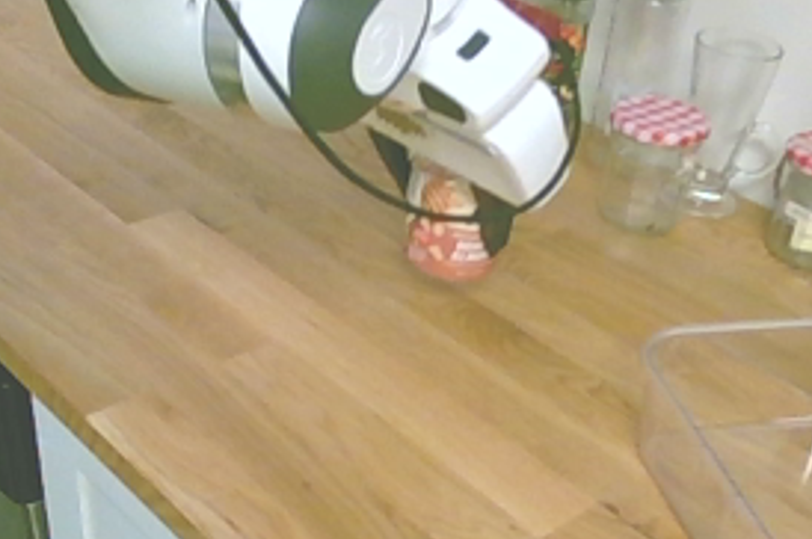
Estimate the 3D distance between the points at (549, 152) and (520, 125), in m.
0.03
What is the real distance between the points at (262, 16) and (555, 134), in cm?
21.1
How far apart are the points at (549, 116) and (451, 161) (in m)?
0.08
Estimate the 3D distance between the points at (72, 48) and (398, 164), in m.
0.27
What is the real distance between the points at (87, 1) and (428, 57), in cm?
18.2
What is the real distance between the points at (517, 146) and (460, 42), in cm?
6.4
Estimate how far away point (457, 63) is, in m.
0.64
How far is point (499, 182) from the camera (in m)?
0.70
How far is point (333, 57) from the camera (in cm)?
53.4
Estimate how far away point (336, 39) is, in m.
0.53
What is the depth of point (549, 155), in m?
0.68
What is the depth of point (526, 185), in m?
0.68
